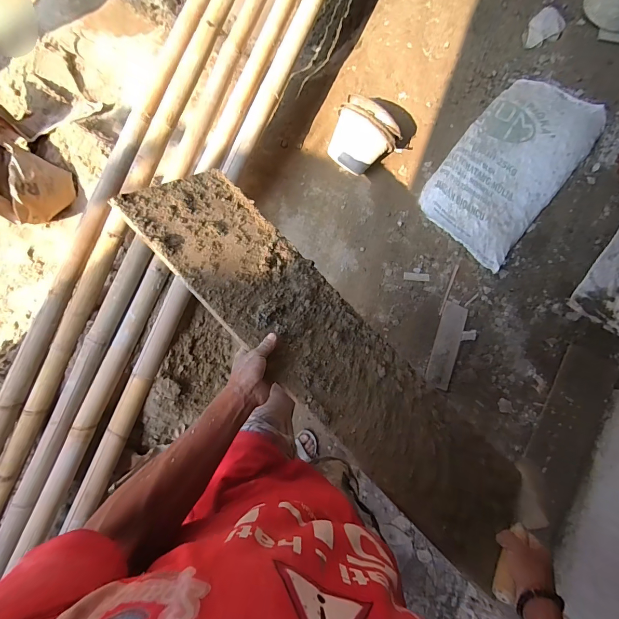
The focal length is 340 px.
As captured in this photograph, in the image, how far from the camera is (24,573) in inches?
10.04

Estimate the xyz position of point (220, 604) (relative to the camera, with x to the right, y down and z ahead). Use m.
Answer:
(-0.050, 0.167, 0.190)

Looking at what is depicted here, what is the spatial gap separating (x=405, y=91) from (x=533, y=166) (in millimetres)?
682

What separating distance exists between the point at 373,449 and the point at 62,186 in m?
1.590

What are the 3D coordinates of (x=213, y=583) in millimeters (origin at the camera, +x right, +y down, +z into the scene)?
(-59, 167, 205)

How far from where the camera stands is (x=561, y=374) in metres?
1.347

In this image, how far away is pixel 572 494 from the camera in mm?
1306

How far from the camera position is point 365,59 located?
5.259 feet

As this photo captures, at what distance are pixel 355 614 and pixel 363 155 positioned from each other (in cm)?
138.5

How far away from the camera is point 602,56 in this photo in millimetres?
1690

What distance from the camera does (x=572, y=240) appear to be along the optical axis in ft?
4.484

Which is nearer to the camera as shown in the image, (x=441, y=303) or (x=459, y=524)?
(x=459, y=524)

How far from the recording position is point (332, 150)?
4.505 feet

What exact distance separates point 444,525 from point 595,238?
1415 millimetres

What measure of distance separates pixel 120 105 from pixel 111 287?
102.0 centimetres

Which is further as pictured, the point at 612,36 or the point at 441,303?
the point at 612,36

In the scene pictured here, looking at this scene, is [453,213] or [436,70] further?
[436,70]

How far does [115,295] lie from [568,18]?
8.231 ft

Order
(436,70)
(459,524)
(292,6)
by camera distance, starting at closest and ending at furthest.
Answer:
(459,524) < (292,6) < (436,70)

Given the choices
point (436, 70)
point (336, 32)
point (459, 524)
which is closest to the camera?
point (459, 524)

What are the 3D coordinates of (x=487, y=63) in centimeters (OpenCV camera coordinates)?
(87.1, -120.1, 163.9)

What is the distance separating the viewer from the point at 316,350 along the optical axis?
600 millimetres

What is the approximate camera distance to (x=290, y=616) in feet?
0.642
